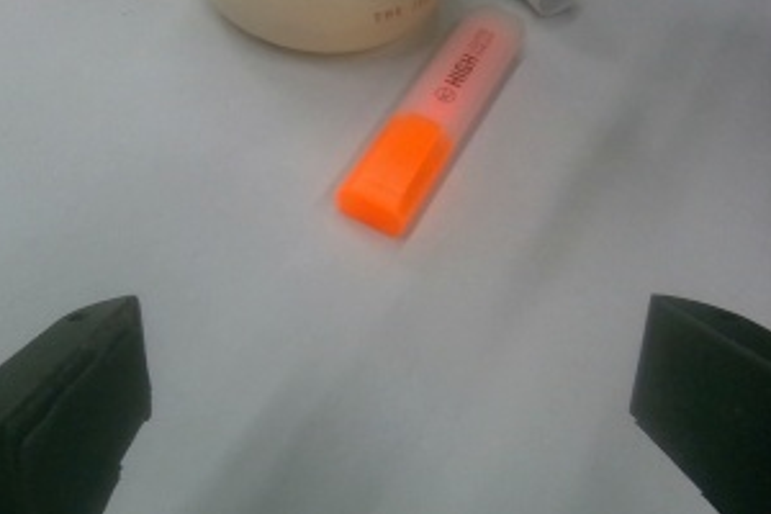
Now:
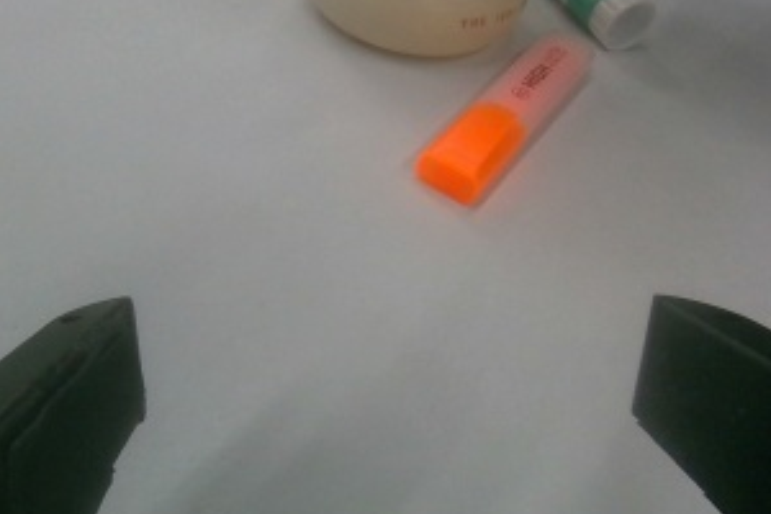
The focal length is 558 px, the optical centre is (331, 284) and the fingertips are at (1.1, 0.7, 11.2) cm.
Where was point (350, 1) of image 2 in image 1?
out of view
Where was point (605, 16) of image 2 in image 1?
out of view
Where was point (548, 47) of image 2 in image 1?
[474, 30]
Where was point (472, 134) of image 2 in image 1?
[393, 157]
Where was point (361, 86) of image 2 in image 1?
[272, 99]
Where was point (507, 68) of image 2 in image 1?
[431, 59]
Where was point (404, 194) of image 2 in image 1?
[327, 232]
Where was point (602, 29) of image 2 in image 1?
out of view
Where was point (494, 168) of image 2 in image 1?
[421, 190]
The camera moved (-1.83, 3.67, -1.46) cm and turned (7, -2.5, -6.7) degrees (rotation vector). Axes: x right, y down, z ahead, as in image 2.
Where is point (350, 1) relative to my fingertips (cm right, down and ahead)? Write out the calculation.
In image 1: out of view, so can't triangulate
Depth ≈ 22.8 cm
Right of the camera = (x - centre x) × depth / focal length = (350 - 331) × 22.8 / 558 = 0.8 cm
Down from the camera = (y - centre y) × depth / focal length = (1 - 284) × 22.8 / 558 = -11.6 cm
Offset = (right, down, depth) - fingertips = (0.8, -11.6, 22.8) - (1.1, 0.7, 11.2) = (-0.3, -12.3, 11.6) cm
Is that point where the fingertips would close? no
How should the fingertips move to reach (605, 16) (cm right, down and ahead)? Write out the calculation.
In image 1: out of view, so can't triangulate
Depth ≈ 25.7 cm
Right of the camera ≈ 12.7 cm
Down from the camera ≈ -12.5 cm
Offset = (right, down, depth) - fingertips = (12.7, -12.5, 25.7) - (1.1, 0.7, 11.2) = (11.6, -13.2, 14.5) cm
Is that point where the fingertips would close? no
